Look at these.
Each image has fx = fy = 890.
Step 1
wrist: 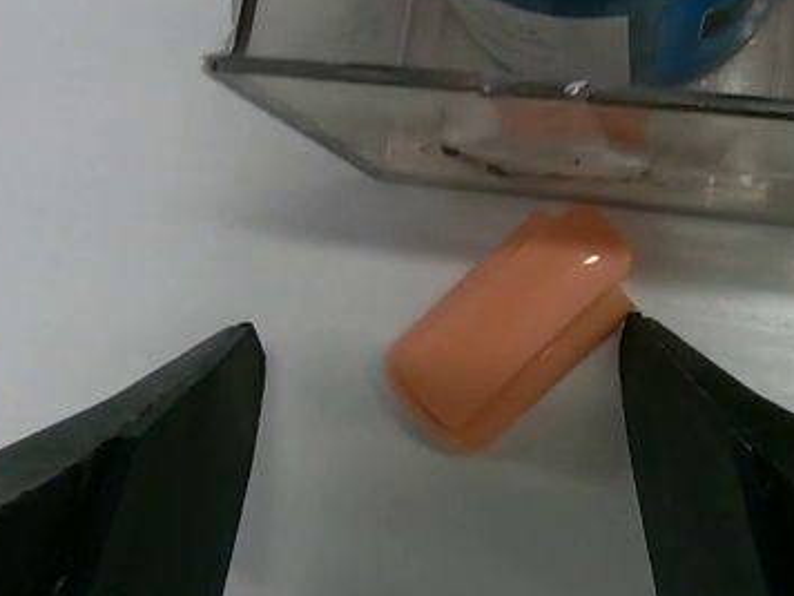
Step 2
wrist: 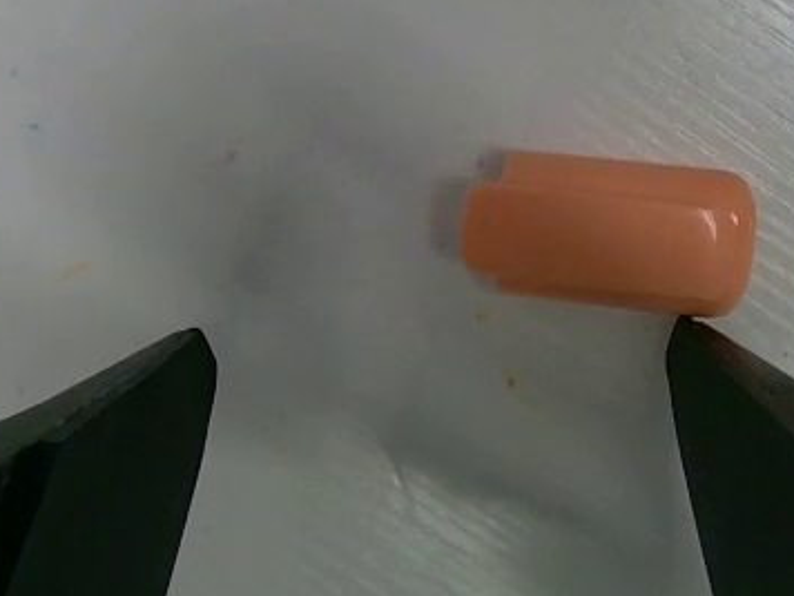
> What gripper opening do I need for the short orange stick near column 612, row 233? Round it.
1 inch
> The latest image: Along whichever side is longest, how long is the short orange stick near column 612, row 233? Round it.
2 inches
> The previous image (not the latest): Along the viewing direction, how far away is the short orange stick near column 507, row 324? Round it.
5 inches
